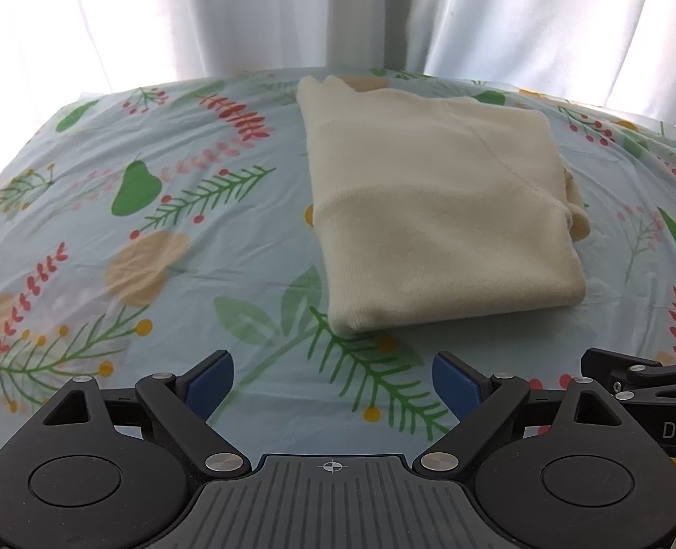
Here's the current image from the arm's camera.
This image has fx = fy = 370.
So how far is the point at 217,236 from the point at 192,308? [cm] I'd say 6.6 centimetres.
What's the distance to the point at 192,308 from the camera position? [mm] I'd say 245 millimetres.
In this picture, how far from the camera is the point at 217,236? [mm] Its depth is about 281 millimetres.
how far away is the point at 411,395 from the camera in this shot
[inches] 8.2 inches.
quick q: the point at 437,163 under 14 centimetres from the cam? nope
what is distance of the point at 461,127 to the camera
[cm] The camera is 28.5 centimetres from the point at 461,127.
